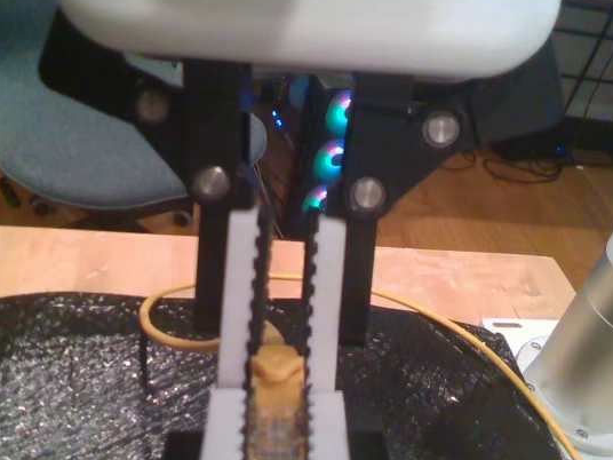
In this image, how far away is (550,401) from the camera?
573mm

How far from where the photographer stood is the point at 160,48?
0.357 feet

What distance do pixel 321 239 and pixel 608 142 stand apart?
2558mm

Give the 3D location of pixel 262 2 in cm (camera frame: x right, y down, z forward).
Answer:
(-0.6, -3.3, 10.3)

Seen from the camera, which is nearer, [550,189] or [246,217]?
[246,217]

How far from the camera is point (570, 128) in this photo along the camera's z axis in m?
2.394

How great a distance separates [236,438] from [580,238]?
2.062 m

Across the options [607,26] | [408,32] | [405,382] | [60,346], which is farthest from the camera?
[607,26]

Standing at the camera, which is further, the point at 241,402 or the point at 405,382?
the point at 405,382

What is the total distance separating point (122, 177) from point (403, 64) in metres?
1.086

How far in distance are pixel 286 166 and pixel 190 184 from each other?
66.45 inches

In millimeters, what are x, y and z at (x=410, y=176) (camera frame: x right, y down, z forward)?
(19, -10, 131)

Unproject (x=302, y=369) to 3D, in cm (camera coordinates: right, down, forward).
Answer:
(-0.1, 2.6, 13.1)

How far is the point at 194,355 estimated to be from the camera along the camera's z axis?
45.7 centimetres

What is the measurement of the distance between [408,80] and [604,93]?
243.5cm

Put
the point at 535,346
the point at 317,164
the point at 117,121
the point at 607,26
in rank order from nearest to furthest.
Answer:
the point at 535,346, the point at 117,121, the point at 317,164, the point at 607,26

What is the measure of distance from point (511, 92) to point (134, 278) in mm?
522

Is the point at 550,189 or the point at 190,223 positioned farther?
the point at 550,189

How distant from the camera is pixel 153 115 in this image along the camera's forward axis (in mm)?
129

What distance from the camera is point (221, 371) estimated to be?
13.2 centimetres

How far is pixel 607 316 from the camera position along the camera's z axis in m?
0.511

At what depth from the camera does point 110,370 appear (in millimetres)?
433

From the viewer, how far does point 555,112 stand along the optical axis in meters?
0.131
